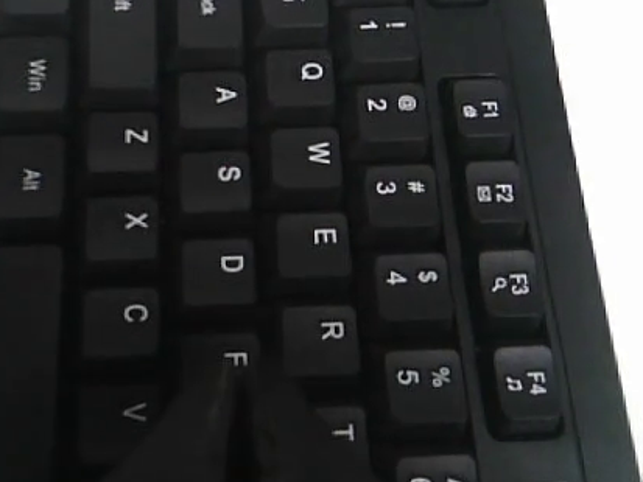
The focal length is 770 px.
How far from the tips of my gripper is the keyboard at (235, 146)? In inches, please.
2.7 in.
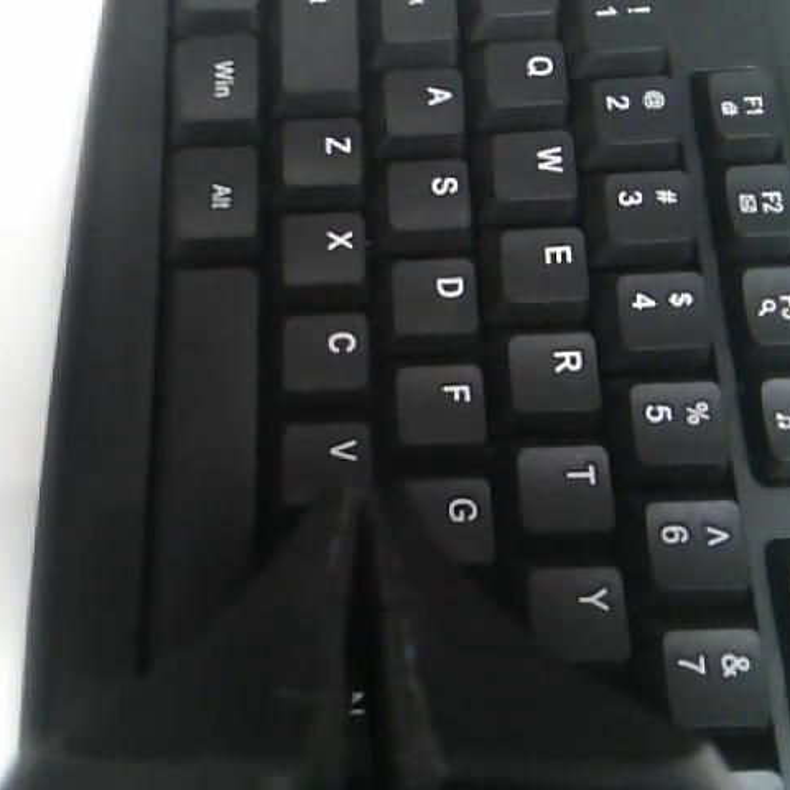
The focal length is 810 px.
How far from the tips of my gripper is the keyboard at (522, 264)? In inches, please.
2.5 in.
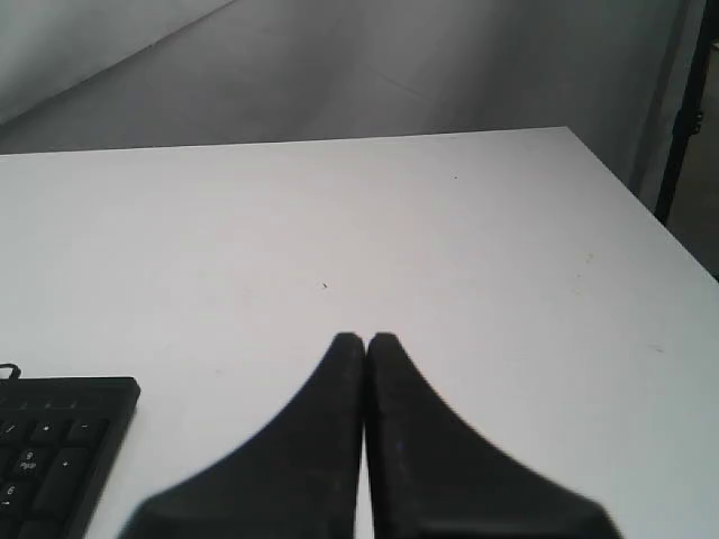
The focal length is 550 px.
How far from the tips of my gripper is the keyboard at (63, 426)? In inches, please.
9.4 in.
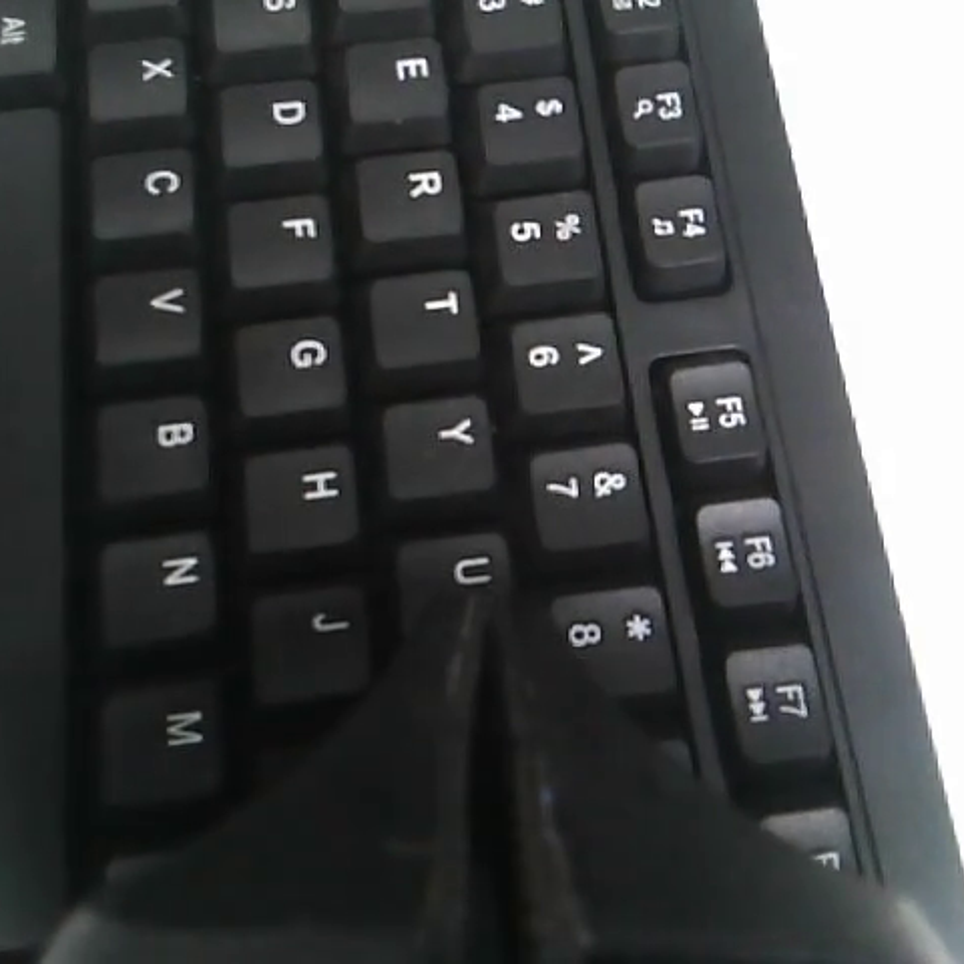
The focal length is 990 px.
How far from the tips of my gripper is the keyboard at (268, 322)? In inches, please.
2.5 in.
